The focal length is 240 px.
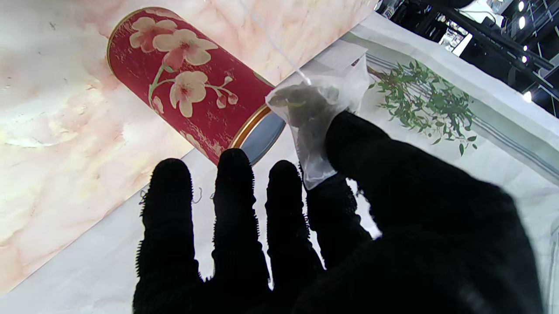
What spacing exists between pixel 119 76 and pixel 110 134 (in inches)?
3.59

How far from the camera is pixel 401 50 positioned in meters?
0.778

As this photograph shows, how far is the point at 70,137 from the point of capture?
0.260 m

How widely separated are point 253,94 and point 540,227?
671 millimetres

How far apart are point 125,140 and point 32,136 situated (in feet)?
0.334

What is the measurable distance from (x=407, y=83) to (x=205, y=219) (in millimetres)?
671

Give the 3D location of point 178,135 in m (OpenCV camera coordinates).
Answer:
(-0.183, -0.033, 0.415)

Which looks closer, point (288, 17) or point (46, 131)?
point (46, 131)

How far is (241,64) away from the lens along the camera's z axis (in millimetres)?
225

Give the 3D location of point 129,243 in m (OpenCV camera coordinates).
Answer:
(-0.242, 0.140, 0.369)

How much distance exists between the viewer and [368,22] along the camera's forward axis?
0.849m

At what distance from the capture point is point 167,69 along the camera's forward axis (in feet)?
0.702

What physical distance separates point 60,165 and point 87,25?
162 millimetres

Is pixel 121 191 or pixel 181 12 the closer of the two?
pixel 181 12

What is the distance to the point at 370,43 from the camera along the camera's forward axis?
0.785 meters

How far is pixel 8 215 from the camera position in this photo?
10.03 inches

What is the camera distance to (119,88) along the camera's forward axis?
27.2 centimetres

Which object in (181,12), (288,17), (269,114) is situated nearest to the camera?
(269,114)

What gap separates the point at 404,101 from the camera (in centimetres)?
66.9

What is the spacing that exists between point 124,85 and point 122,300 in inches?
11.65

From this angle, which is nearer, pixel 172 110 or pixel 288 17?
pixel 172 110

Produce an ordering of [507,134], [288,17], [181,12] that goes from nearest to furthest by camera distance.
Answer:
[181,12] → [288,17] → [507,134]

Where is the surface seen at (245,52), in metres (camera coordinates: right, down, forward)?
(-0.069, -0.184, 0.429)
